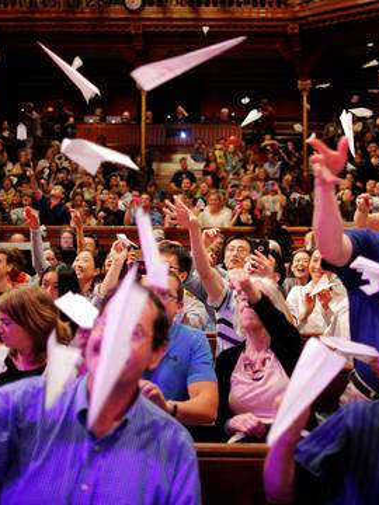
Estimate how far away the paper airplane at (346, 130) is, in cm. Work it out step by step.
Edges: (347, 110), (351, 155)
Actual span: about 21.6 cm
Apparent span = sqrt((351 - 347)^2 + (155 - 110)^2) = 45 px
Focal length: about 700 px
Depth = focal length * actual span / apparent span = 700 * 21.6 / 45 = 336.0 cm
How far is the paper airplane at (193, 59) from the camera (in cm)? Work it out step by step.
Edges: (136, 85), (245, 36)
Actual span: about 31.7 cm
Apparent span = sqrt((245 - 136)^2 + (85 - 36)^2) = 120 px
Depth = focal length * actual span / apparent span = 700 * 31.7 / 120 = 184.9 cm
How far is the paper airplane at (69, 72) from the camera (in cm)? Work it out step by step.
Edges: (39, 42), (89, 101)
Actual span: about 25.4 cm
Apparent span = sqrt((89 - 39)^2 + (101 - 42)^2) = 77 px
Depth = focal length * actual span / apparent span = 700 * 25.4 / 77 = 230.9 cm
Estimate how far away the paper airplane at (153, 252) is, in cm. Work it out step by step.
Edges: (142, 206), (155, 287)
Actual span: about 16.0 cm
Apparent span = sqrt((155 - 142)^2 + (287 - 206)^2) = 82 px
Depth = focal length * actual span / apparent span = 700 * 16.0 / 82 = 136.6 cm
